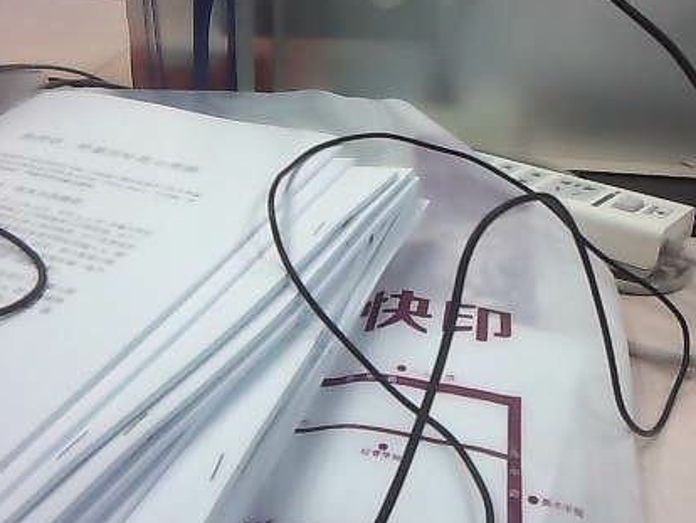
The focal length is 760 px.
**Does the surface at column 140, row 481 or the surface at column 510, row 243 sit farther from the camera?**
The surface at column 510, row 243, by depth.

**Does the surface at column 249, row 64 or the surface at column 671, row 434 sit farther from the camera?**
The surface at column 249, row 64, by depth.

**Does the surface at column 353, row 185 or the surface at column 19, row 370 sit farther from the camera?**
The surface at column 353, row 185, by depth.

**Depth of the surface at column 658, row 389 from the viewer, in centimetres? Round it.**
Somewhere near 38 centimeters.

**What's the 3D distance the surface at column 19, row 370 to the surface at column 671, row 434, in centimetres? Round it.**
roughly 28 centimeters

